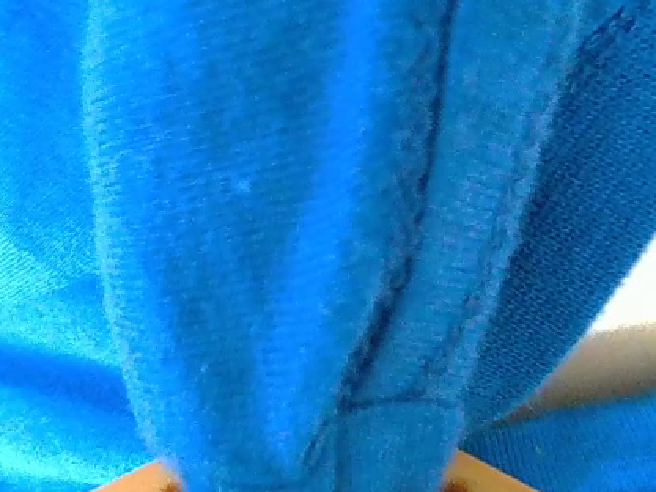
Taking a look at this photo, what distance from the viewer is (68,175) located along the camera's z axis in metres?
0.100

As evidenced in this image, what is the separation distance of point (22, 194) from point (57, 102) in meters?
0.016

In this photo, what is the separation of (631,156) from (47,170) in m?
0.087

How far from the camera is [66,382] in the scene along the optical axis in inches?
4.64

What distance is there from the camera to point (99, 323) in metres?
0.111

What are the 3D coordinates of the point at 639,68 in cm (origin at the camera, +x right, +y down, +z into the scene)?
(3.7, -2.1, 7.4)

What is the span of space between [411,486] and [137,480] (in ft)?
0.102

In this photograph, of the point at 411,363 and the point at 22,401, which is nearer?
the point at 411,363

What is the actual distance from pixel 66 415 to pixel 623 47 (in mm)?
112

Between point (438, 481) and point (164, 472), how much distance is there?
3.2 centimetres

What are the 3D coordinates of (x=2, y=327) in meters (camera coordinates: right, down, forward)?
(-0.061, 0.015, 0.114)

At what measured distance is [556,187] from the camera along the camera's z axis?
7.8 cm

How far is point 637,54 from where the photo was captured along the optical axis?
7.4cm

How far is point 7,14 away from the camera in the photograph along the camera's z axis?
0.300 ft

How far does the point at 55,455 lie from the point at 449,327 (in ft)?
0.298

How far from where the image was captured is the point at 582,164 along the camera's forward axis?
0.253 feet

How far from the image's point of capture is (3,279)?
107 millimetres

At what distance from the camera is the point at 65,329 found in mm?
112

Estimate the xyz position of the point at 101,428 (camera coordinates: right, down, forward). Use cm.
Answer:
(-4.4, 3.5, 11.9)
